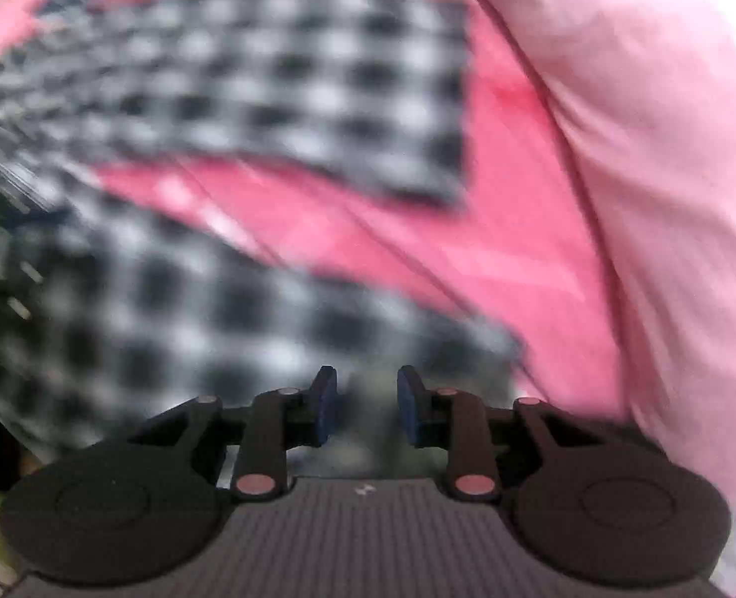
**i need the depth for point x=537, y=330
Measure in metres.**
Approx. 0.216 metres

**Tell me how far into the scene point x=67, y=314 sits, measured from the camera. Measure in metres.**
Approx. 0.208 metres

**Could you estimate how far point x=50, y=248 is from the camera, in metres?**
Approx. 0.214 metres

